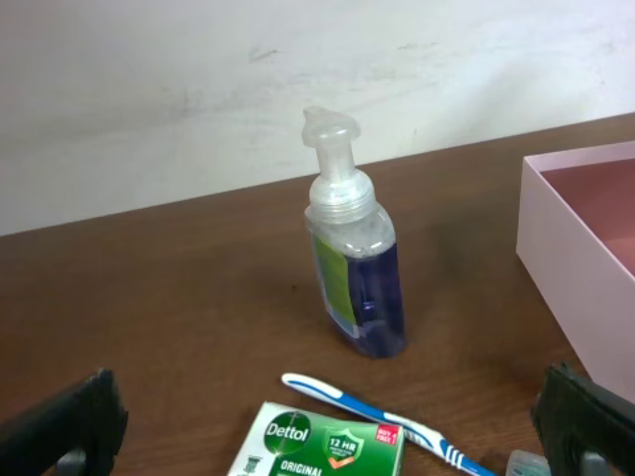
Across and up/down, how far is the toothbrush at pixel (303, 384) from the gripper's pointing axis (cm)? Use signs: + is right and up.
(-2.0, -14.8)

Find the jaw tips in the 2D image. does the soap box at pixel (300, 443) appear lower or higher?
lower

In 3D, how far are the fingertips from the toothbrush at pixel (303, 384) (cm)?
21.3

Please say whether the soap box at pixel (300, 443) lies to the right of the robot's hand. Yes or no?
no

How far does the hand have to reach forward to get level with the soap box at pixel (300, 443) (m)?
0.091

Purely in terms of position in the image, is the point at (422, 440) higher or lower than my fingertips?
lower

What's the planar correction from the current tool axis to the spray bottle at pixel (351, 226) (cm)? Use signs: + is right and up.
(+1.1, -3.6)

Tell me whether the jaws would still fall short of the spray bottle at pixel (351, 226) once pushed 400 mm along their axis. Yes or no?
no

